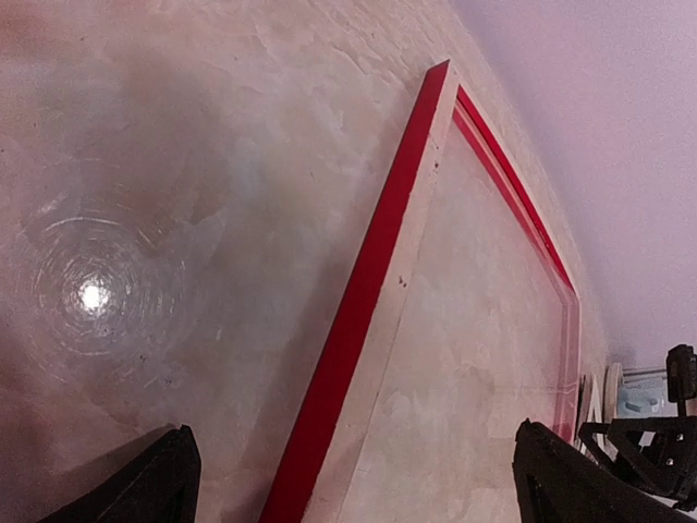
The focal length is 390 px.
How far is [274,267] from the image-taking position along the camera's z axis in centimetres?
13.6

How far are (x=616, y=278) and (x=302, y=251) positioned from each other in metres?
0.678

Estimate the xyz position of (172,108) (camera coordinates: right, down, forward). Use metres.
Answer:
(-0.061, -0.053, 0.116)

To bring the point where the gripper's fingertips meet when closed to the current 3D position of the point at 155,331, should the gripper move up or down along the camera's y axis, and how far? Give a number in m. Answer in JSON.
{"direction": "up", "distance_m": 0.031}

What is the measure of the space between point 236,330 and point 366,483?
0.088 m

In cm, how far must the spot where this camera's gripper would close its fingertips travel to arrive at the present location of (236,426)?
4.2

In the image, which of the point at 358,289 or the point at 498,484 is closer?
the point at 358,289

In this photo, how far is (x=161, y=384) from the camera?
0.099 meters

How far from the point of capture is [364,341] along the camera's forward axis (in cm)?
13.5

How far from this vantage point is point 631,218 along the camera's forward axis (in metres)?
0.493

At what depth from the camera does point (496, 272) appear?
274 millimetres

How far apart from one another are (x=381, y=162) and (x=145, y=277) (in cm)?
13.2

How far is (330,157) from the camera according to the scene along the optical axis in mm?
168

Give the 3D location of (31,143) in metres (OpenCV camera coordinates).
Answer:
(-0.091, -0.034, 0.080)

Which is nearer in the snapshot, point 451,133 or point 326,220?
point 326,220

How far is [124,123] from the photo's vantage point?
103 mm

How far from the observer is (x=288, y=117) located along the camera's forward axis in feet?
0.504

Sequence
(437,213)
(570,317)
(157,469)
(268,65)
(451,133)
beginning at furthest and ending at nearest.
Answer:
(570,317) > (451,133) > (437,213) > (268,65) > (157,469)

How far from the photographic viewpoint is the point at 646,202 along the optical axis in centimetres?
46.0

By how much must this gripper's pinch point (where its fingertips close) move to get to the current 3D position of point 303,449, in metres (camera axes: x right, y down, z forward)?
(-0.017, 0.012, 0.025)

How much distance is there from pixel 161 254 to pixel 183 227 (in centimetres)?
1.2

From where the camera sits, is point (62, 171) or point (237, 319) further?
point (237, 319)

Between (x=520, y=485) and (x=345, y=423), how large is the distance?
5.9 centimetres

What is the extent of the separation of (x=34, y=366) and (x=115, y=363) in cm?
2.4

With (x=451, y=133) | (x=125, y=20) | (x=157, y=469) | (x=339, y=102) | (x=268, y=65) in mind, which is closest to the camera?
(x=157, y=469)

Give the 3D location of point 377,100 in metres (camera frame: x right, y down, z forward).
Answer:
(0.016, -0.091, 0.204)

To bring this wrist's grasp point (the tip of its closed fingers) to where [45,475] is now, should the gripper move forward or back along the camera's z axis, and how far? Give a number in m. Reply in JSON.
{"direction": "back", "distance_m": 0.027}
